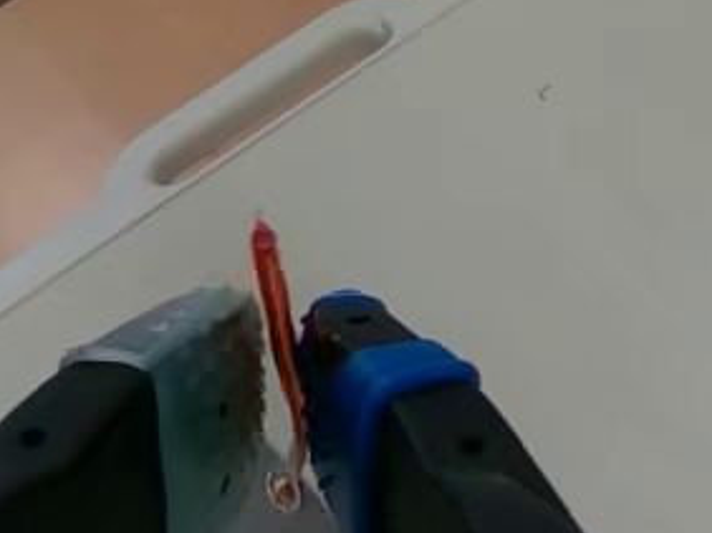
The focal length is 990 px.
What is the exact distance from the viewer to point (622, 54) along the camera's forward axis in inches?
13.19

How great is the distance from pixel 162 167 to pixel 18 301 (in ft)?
0.227

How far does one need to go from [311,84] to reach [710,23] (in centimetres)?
14.1

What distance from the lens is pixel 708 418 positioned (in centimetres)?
26.2

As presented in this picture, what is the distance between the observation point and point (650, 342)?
278 mm

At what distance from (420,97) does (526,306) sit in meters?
0.092

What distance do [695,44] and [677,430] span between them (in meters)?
0.140

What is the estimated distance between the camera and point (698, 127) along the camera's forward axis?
313 millimetres

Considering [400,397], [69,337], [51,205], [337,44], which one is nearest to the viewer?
[400,397]

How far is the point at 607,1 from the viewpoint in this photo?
34.9 centimetres

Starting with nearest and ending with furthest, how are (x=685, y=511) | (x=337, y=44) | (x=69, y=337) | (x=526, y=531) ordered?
(x=526, y=531) → (x=685, y=511) → (x=69, y=337) → (x=337, y=44)

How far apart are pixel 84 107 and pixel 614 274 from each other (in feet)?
1.625

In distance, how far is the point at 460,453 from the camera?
9.0cm

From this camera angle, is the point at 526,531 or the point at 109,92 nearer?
the point at 526,531

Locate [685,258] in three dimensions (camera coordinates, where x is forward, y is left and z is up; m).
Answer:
(0.290, -0.097, 0.002)

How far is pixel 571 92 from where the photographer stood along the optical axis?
331mm

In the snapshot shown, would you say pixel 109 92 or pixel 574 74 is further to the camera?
pixel 109 92

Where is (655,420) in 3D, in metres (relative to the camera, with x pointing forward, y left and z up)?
(0.265, -0.081, -0.042)

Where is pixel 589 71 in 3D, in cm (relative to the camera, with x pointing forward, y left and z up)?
(33.4, -7.9, 6.5)

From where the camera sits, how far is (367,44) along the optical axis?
1.218 feet

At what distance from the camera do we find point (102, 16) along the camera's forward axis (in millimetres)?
743

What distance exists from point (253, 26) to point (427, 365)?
0.630 m
